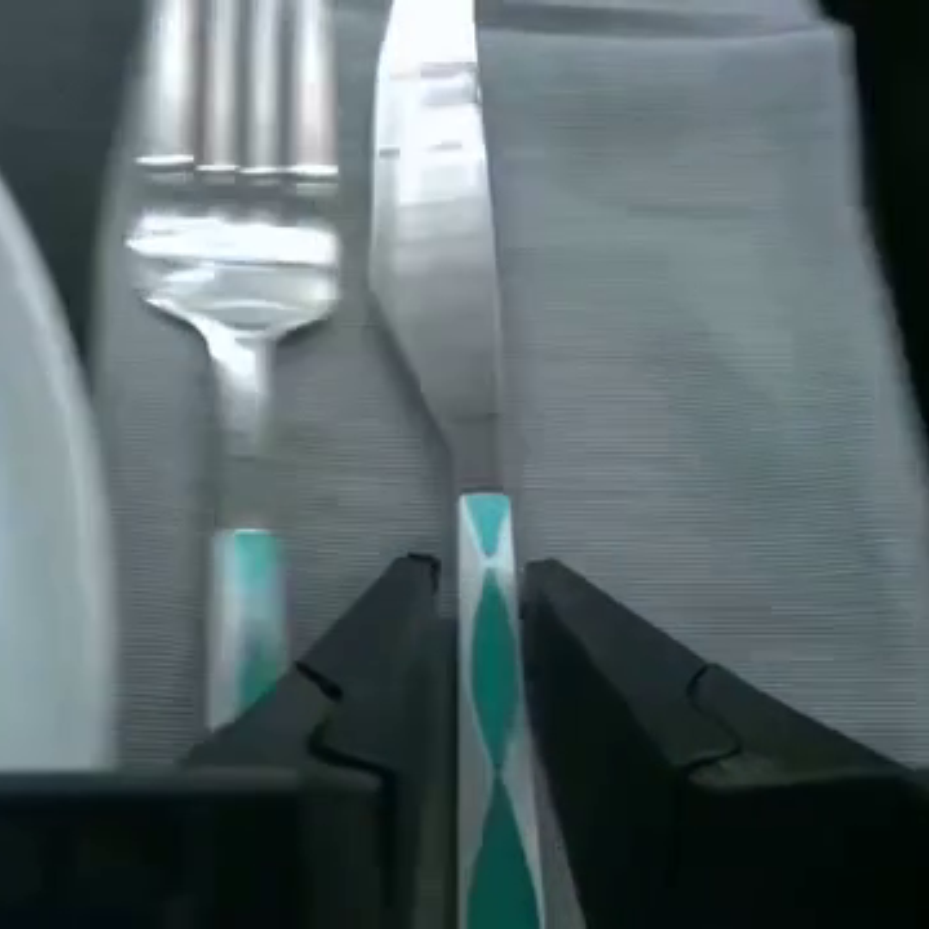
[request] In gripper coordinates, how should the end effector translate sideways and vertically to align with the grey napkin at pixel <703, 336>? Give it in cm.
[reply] right: 3.5cm, up: 2.8cm
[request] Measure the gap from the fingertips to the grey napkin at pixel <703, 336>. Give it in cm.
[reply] about 5.7cm
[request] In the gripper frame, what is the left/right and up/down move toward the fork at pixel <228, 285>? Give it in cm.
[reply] left: 3.7cm, up: 3.7cm
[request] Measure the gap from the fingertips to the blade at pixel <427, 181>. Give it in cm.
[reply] about 6.3cm
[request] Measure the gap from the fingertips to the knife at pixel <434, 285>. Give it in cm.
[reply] about 4.7cm
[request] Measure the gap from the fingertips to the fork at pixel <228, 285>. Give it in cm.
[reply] about 5.9cm
